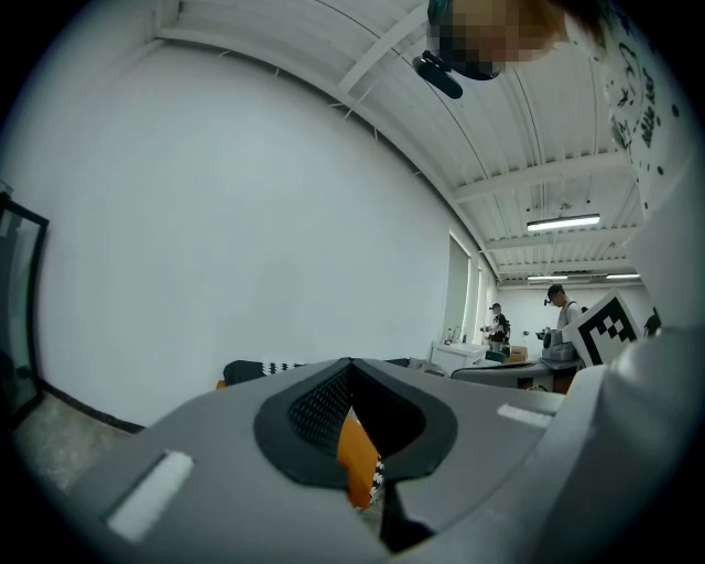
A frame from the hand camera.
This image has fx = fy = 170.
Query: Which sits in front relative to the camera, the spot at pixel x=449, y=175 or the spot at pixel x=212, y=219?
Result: spot at pixel x=212, y=219
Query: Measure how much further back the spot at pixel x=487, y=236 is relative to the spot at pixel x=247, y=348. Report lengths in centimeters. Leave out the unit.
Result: 209
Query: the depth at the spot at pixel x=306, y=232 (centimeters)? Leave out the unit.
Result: 94
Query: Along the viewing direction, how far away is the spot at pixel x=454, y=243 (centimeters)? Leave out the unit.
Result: 260
